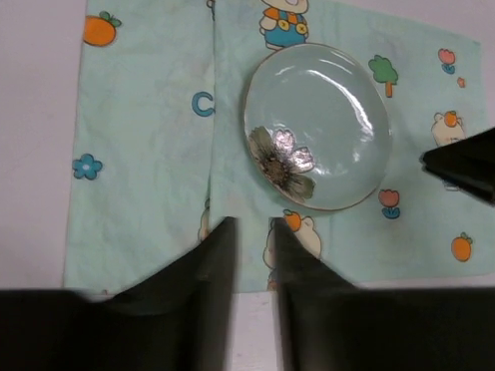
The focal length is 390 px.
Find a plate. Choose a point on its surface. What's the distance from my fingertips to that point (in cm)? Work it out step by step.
Where the fingertips would meet: at (251, 223), depth ≈ 14.9 cm
Plate: at (317, 126), depth ≈ 46.7 cm
Ahead = object depth - fingertip depth = 46.7 - 14.9 = 31.8 cm
Right of the fingertips ≈ 6.6 cm
Down from the fingertips ≈ -8.2 cm
Distance = sqrt(ahead^2 + right^2 + down^2) = sqrt(31.8^2 + 6.6^2 + (-8.2)^2) = 33.5 cm
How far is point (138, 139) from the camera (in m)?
0.383
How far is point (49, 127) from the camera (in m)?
0.353
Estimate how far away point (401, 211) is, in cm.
50.3
